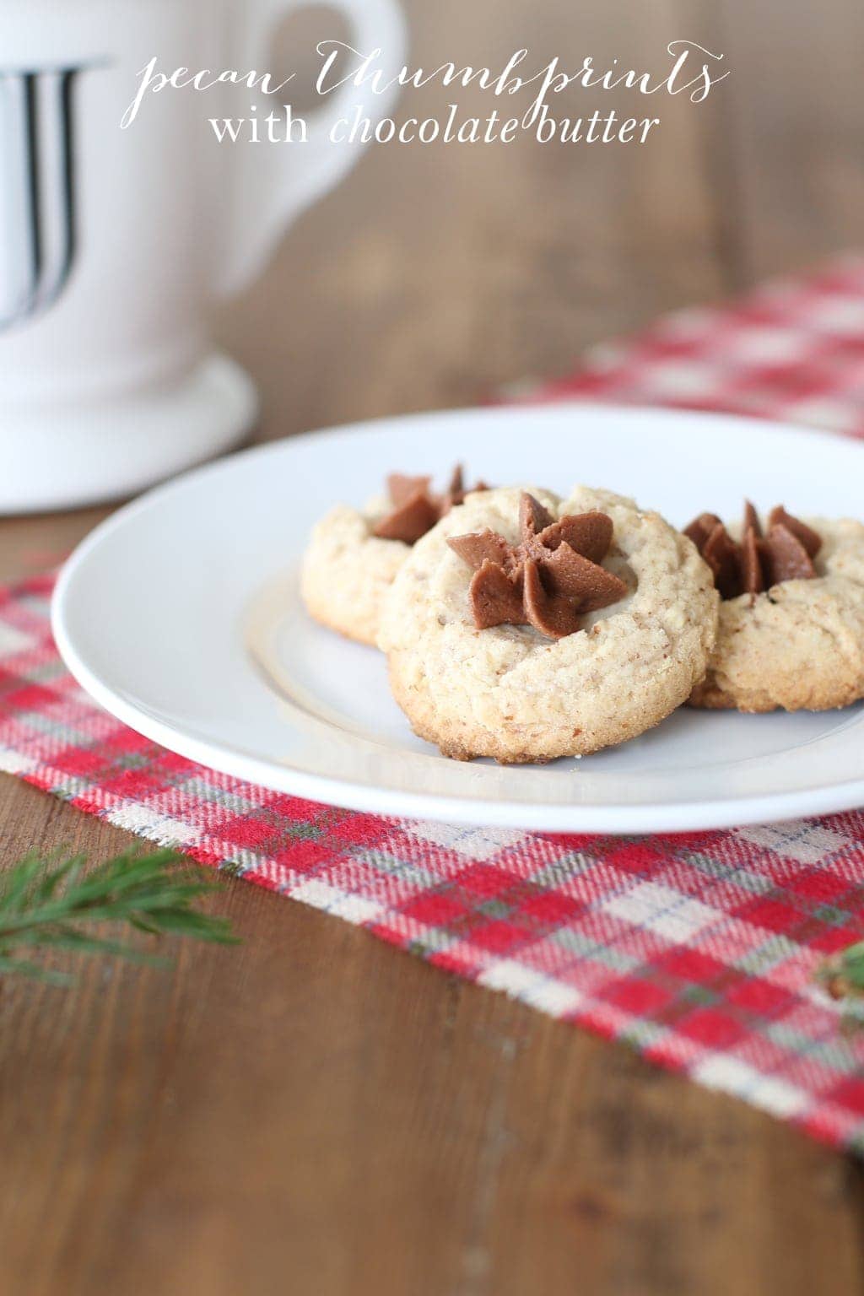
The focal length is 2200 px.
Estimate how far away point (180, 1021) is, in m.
0.291
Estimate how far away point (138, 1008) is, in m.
0.294
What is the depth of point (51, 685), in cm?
38.1
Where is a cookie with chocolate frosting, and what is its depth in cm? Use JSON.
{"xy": [547, 625], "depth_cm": 32.9}
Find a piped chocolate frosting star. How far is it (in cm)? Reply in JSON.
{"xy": [540, 570], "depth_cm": 33.2}
